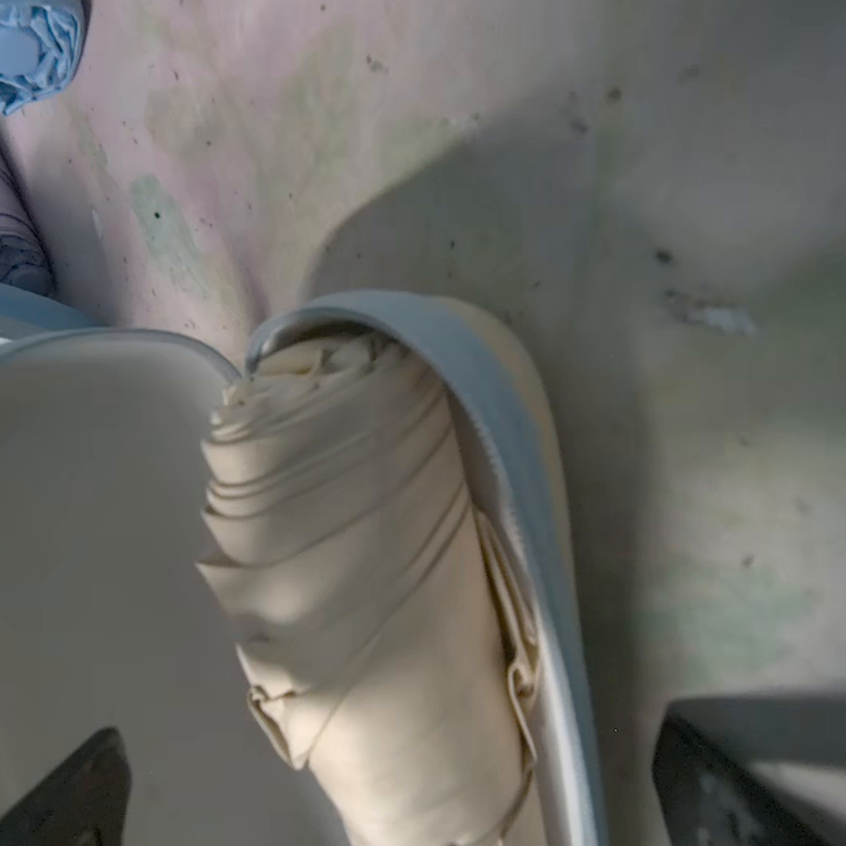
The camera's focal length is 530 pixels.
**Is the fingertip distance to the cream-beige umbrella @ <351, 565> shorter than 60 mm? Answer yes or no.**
Yes.

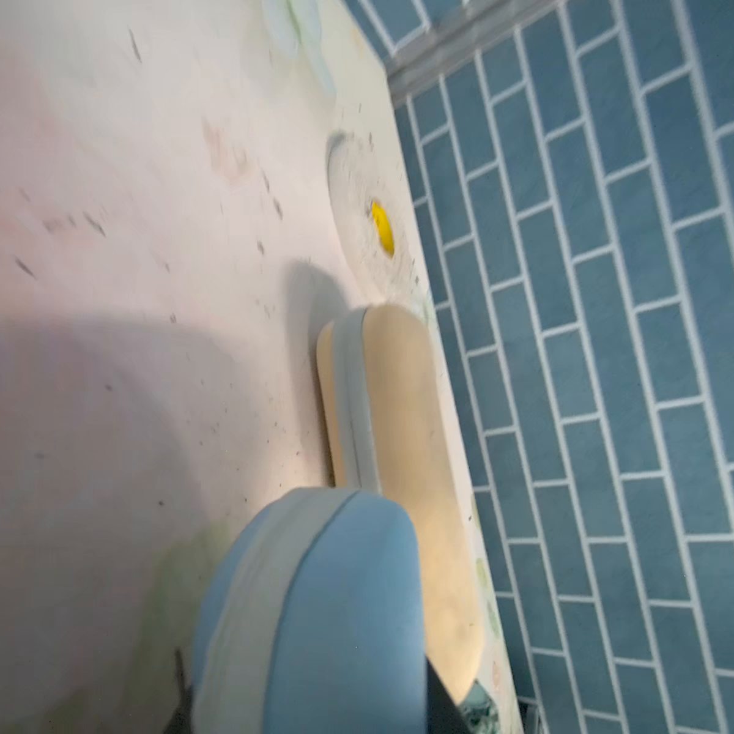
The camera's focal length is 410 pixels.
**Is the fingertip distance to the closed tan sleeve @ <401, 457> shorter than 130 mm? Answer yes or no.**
Yes.

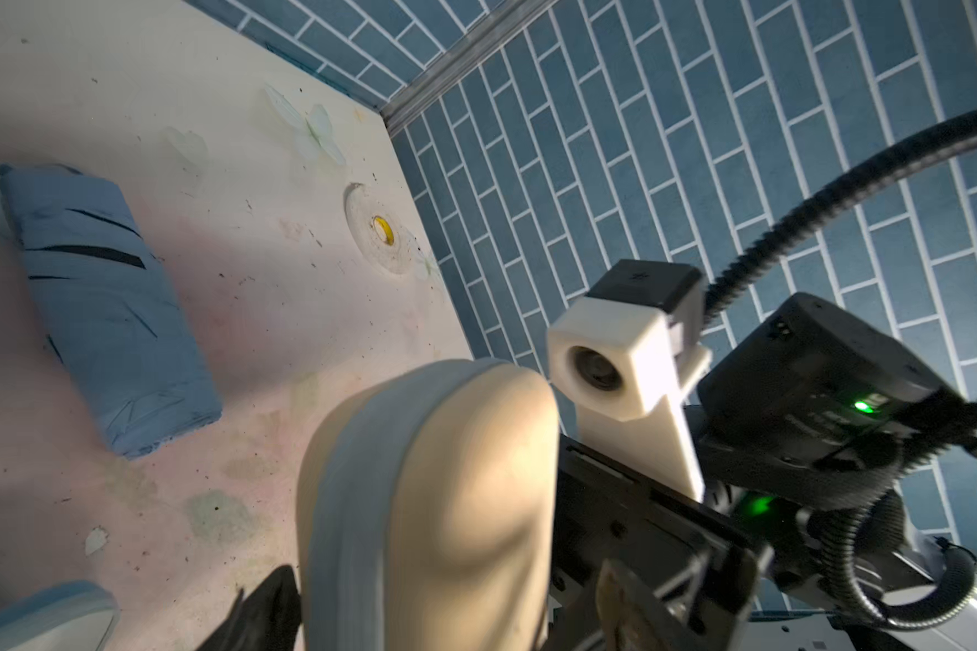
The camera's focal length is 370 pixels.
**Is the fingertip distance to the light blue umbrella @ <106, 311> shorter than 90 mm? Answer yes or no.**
No.

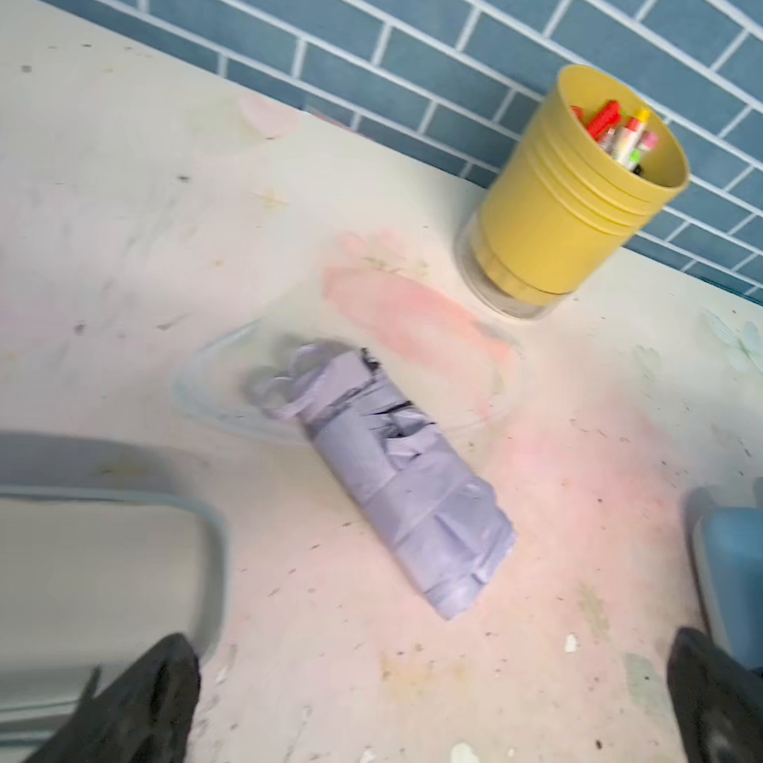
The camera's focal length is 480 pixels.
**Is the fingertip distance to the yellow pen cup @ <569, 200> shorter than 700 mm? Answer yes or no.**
Yes.

